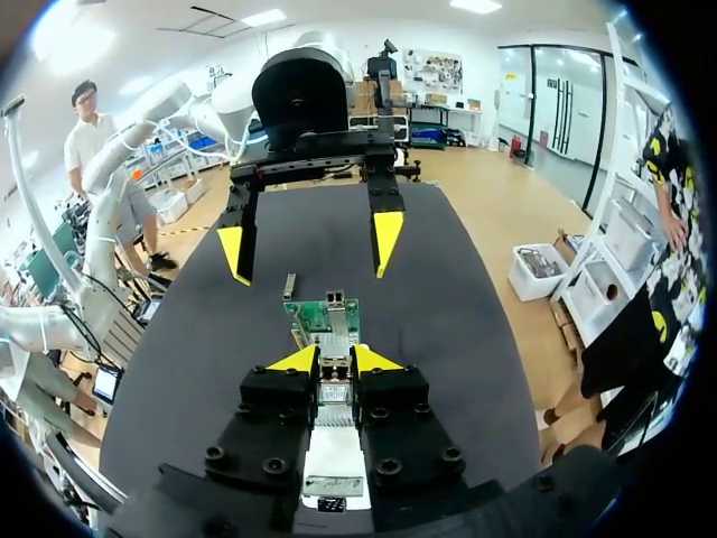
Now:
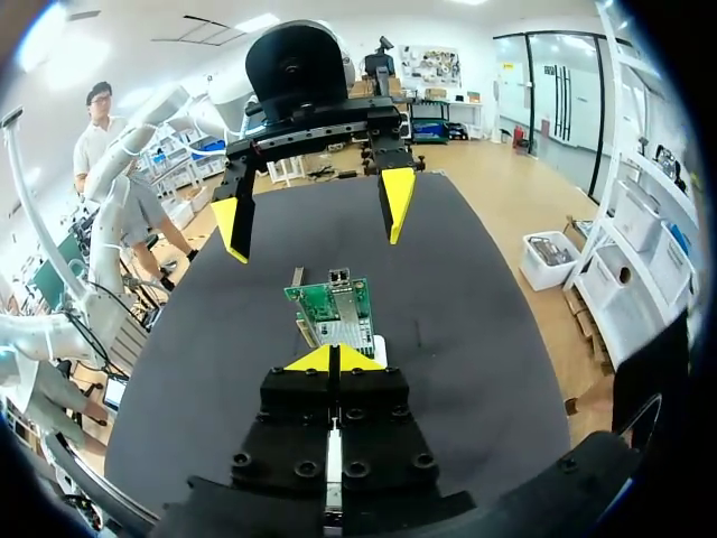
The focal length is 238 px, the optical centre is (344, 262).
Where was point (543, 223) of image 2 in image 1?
[535, 234]
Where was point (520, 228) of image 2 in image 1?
[511, 238]
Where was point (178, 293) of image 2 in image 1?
[174, 291]
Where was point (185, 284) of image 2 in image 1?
[181, 282]
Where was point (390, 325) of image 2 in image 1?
[375, 335]
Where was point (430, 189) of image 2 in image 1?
[423, 203]
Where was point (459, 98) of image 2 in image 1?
[460, 104]
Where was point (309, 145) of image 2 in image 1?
[310, 172]
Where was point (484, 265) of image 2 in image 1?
[470, 280]
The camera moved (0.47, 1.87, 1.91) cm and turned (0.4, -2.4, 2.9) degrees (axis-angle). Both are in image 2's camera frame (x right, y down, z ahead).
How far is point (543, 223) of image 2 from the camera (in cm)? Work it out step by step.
In image 1: (535, 234)
Lens distortion: too large to triangulate
Depth by eye: about 144.8 cm
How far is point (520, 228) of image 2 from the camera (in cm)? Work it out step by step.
In image 1: (511, 238)
Lens distortion: too large to triangulate
Depth by eye: about 147.2 cm
